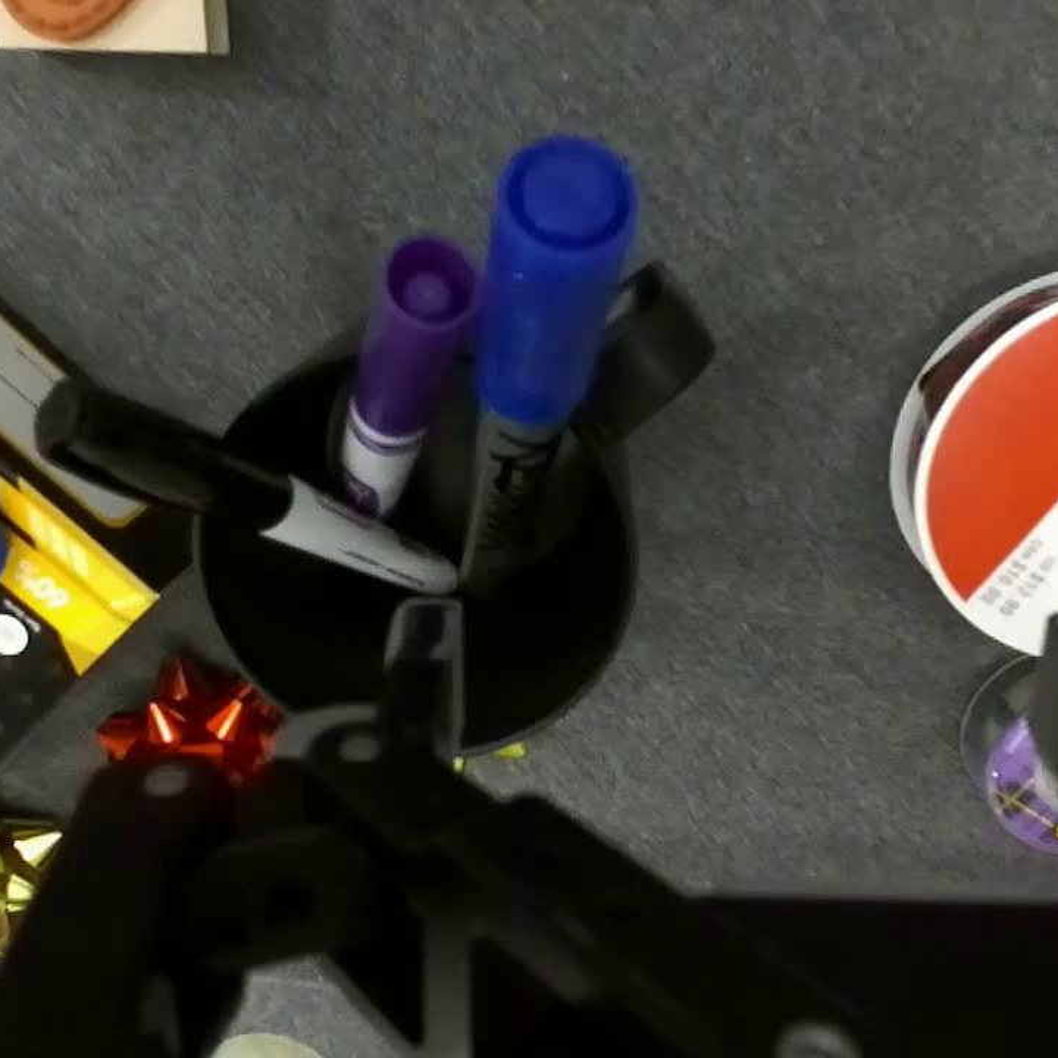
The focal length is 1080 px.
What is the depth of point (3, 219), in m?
0.285
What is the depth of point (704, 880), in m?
0.346
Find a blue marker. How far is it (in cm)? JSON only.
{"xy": [567, 188], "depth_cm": 11.3}
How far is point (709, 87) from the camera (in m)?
0.260
